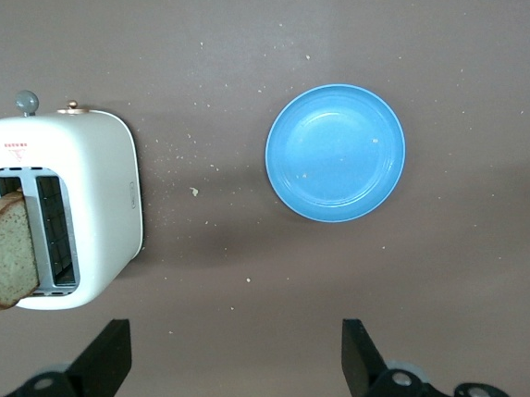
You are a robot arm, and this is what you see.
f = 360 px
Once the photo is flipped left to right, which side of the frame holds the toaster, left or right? Right
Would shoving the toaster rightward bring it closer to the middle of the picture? Yes
